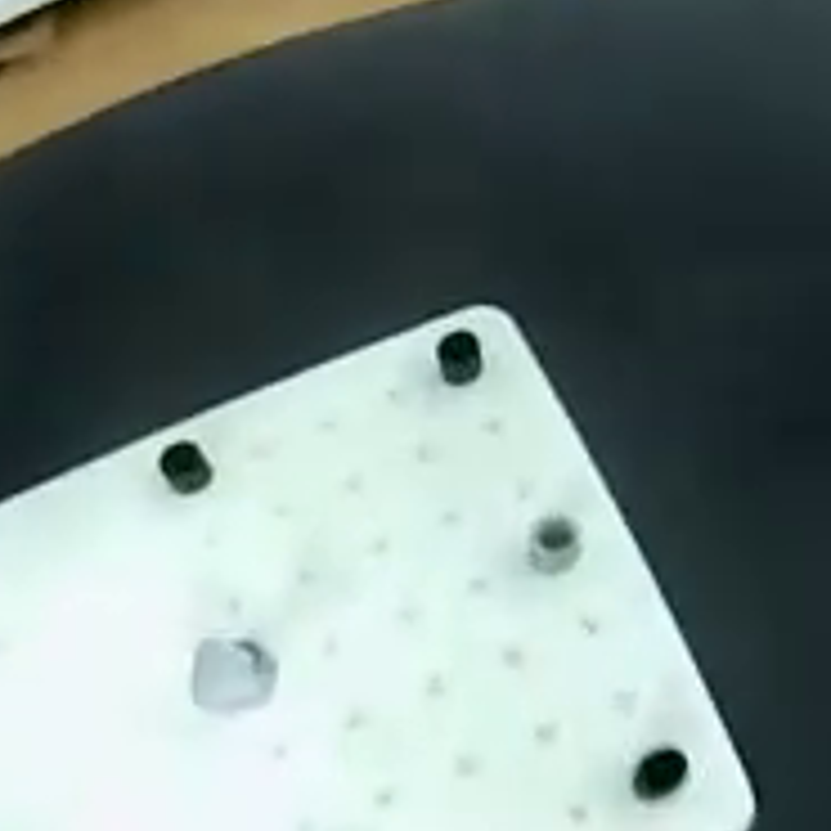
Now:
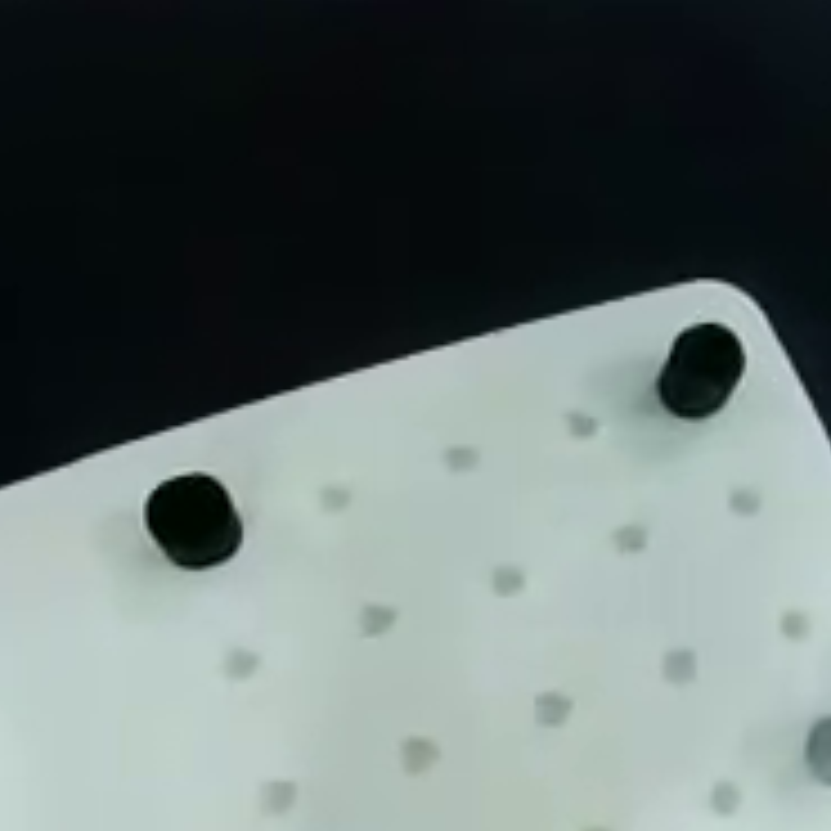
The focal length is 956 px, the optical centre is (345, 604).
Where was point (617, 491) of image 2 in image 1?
[414, 430]
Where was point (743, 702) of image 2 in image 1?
[490, 535]
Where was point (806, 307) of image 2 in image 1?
[550, 312]
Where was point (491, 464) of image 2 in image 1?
[344, 424]
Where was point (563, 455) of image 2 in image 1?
[384, 413]
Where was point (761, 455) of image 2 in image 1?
[502, 401]
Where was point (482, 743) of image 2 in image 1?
[340, 571]
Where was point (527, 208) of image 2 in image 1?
[376, 281]
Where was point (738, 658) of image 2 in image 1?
[487, 511]
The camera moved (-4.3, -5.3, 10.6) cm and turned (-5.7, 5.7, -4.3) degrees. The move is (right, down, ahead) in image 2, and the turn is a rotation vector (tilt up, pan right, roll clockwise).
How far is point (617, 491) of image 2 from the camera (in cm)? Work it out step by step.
Match in image 1: (414, 430)
Lens distortion: too large to triangulate
Depth ≈ 13.9 cm
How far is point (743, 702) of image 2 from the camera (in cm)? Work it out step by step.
Match in image 1: (490, 535)
Lens distortion: too large to triangulate
Depth ≈ 12.9 cm
